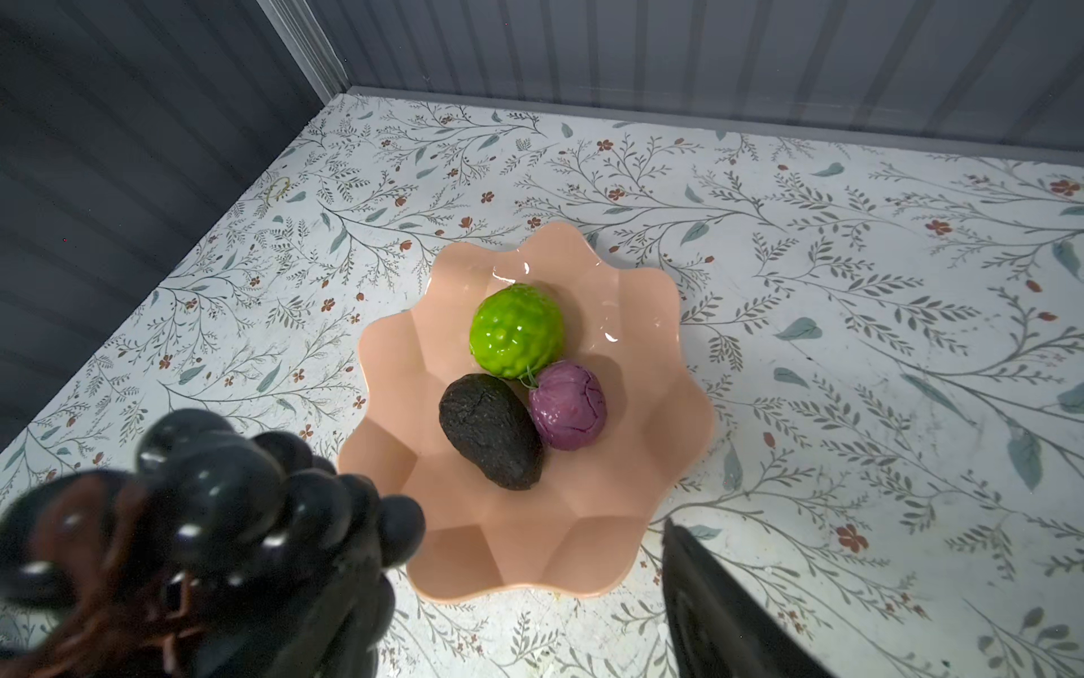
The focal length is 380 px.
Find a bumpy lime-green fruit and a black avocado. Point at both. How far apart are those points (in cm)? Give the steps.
Bumpy lime-green fruit: pixel (517, 328), depth ≈ 26.2 cm
Black avocado: pixel (487, 425), depth ≈ 25.6 cm
Difference in the image plane ≈ 6.4 cm
Depth difference = 26.2 - 25.6 = 0.6 cm
Distance = √(difference in the image plane² + depth difference²) = √(6.4² + 0.6²) = 6.4 cm
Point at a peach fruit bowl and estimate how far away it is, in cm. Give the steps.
Location: (555, 535)
Edges: (339, 457), (696, 383)
Apparent size = √((696 - 339)² + (457 - 383)²) = 365 px
True size ≈ 23.8 cm
Distance from the camera = focal length · true size / apparent size = 380 · 23.8 / 365 = 24.8 cm
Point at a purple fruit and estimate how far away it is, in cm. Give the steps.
Location: (566, 399)
Edges: (532, 417), (602, 392)
Apparent size = √((602 - 532)² + (417 - 392)²) = 74 px
True size ≈ 5.0 cm
Distance from the camera = focal length · true size / apparent size = 380 · 5.0 / 74 = 25.7 cm
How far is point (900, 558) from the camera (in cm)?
21.9
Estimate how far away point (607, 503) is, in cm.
23.7
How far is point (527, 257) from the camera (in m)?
0.325
